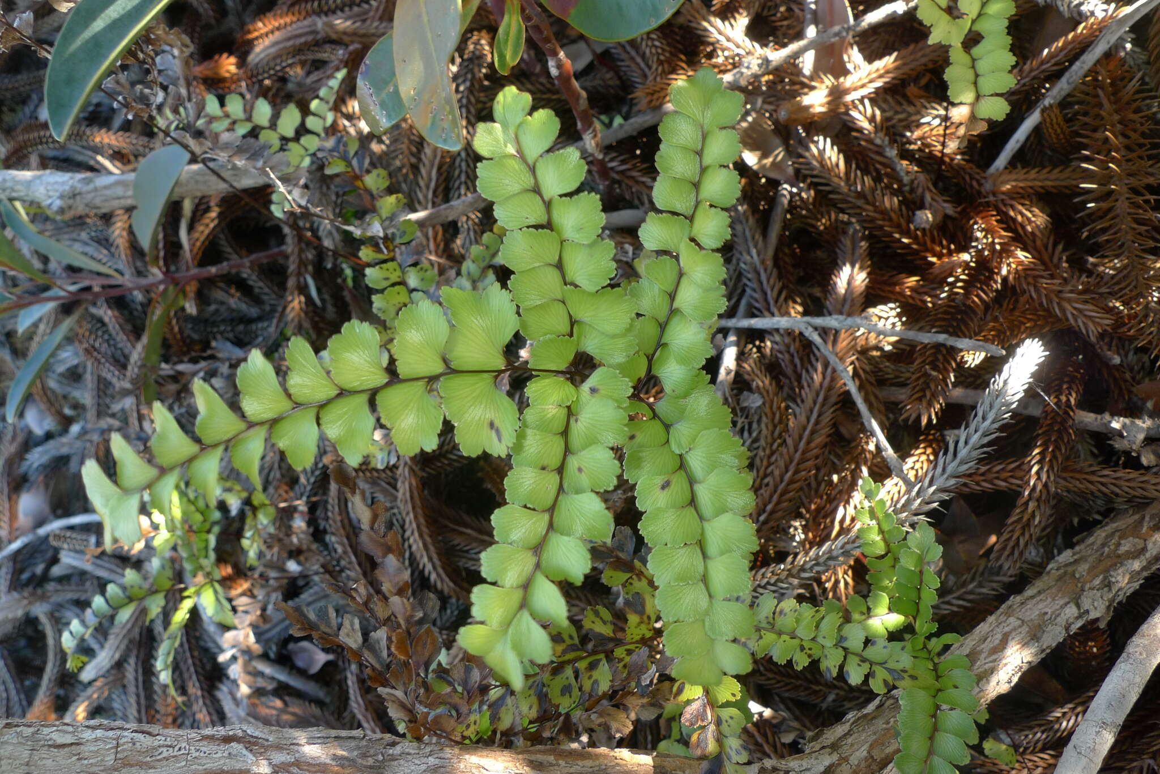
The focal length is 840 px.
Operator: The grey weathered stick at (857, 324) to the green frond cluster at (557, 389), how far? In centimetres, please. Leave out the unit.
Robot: 11.0
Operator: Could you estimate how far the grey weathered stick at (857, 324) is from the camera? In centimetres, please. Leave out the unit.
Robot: 26.5
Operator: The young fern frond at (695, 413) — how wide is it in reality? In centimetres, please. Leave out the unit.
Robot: 2.5
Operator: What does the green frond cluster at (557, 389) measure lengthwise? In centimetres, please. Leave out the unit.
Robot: 14.3
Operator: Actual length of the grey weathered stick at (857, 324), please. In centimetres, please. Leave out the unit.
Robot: 9.1
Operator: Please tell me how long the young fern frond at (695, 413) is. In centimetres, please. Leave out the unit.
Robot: 17.1
